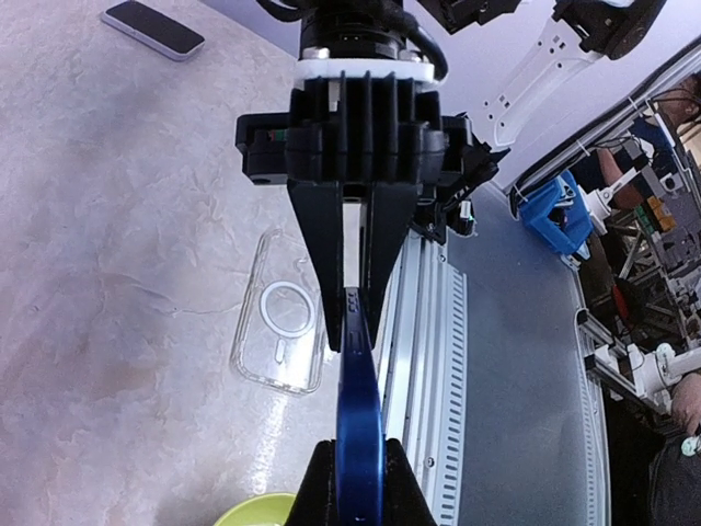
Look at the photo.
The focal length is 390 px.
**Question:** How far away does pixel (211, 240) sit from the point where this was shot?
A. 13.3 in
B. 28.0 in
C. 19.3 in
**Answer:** A

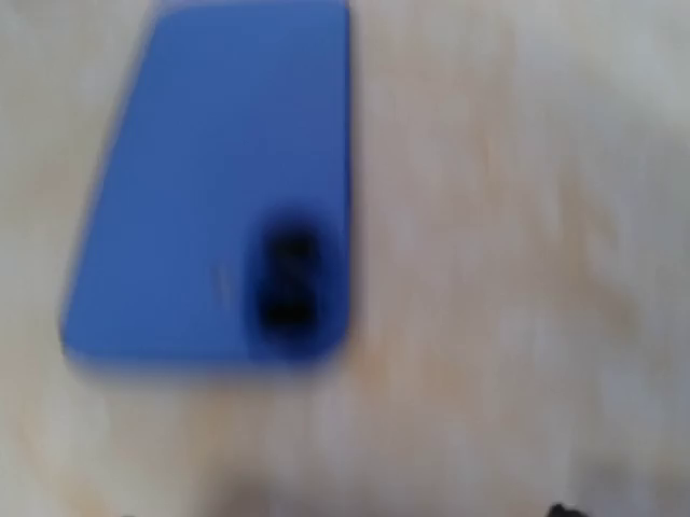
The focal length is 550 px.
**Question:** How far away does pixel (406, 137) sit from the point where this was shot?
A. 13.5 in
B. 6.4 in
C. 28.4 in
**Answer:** B

